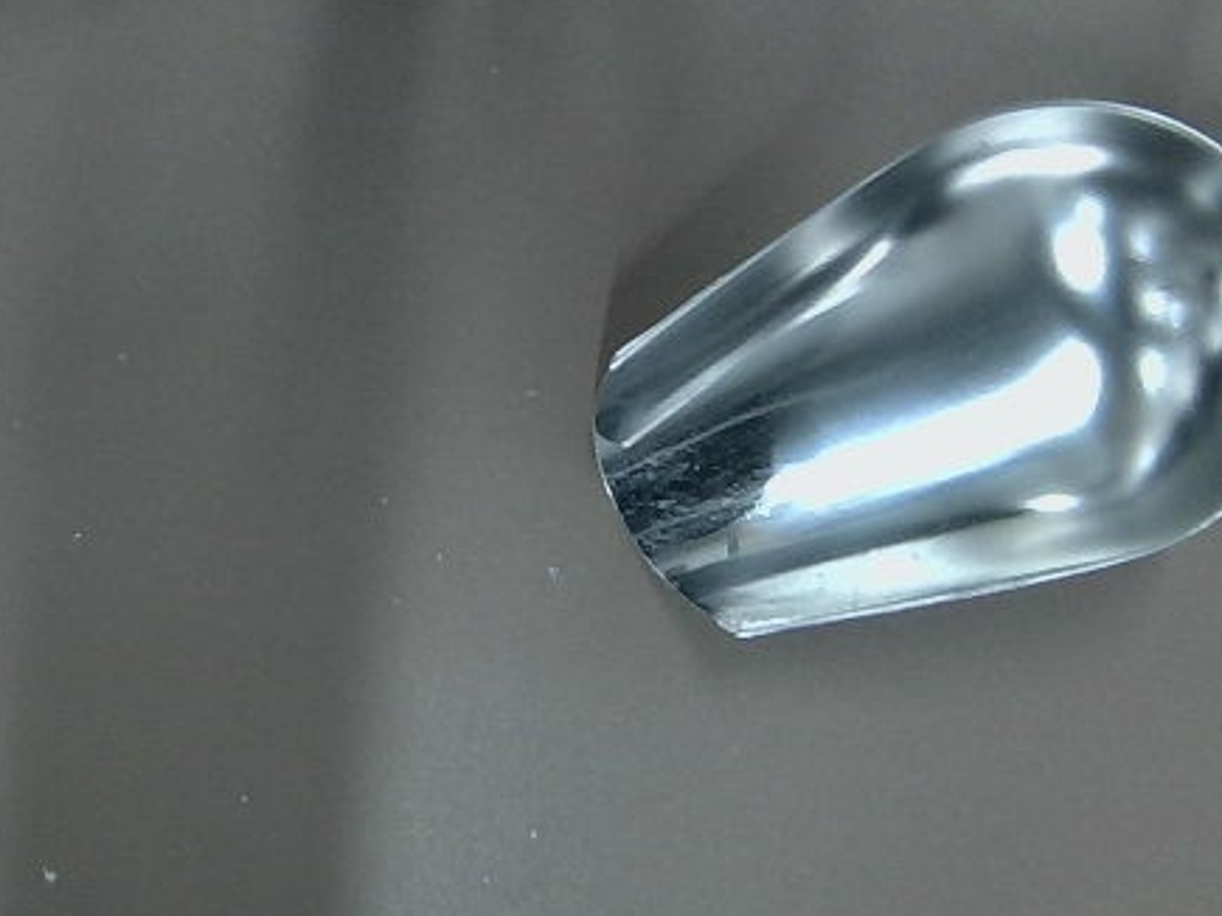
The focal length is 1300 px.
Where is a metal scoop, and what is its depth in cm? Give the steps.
Location: (1021, 363)
Endpoints: (935, 141), (1038, 579)
Size in pixels = sqrt((1038 - 935)**2 + (579 - 141)**2) = 450 px
Physical size ~ 9.8 cm
Depth = focal length * physical size / size in pixels = 1300 * 9.8 / 450 = 28.3 cm
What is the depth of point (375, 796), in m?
0.313
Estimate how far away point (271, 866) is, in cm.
31.4
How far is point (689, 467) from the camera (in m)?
0.297
